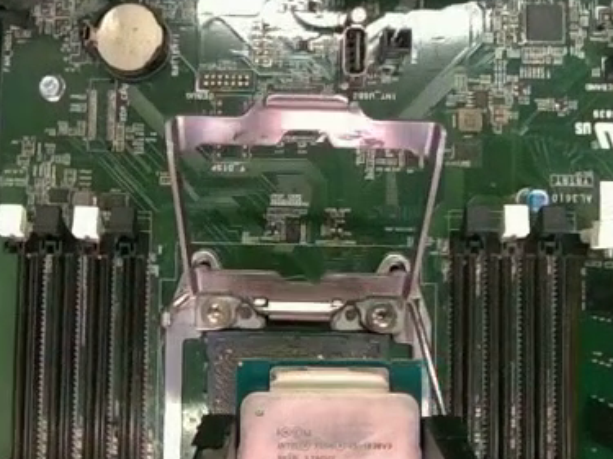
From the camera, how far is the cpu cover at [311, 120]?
18.8 centimeters.
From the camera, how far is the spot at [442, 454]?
13.5 centimeters.
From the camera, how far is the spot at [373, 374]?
16.2 centimeters.
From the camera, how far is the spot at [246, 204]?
18.9 centimeters.
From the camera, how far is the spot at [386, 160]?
19.0 centimeters.
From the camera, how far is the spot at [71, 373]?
18.6 centimeters.
